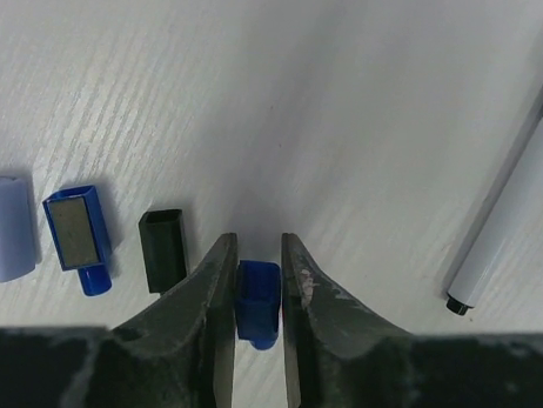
the depth at the spot at pixel (131,145)?
A. 23.3 cm
B. 13.7 cm
-> B
How far away does the spot at pixel (523,139) sit from the point where this was shot?
A. 29.3 cm
B. 57.1 cm
C. 111.3 cm
D. 15.1 cm
-> D
Quick one: depth of the spot at pixel (179,340)?
A. 7.2 cm
B. 34.0 cm
C. 15.7 cm
D. 3.3 cm
-> A
Is it the case that the spot at pixel (302,407) is closer to the camera than the spot at pixel (281,323)?
A. No
B. Yes
-> B
Report the depth value at the spot at pixel (67,113).
A. 22.0 cm
B. 13.2 cm
-> B
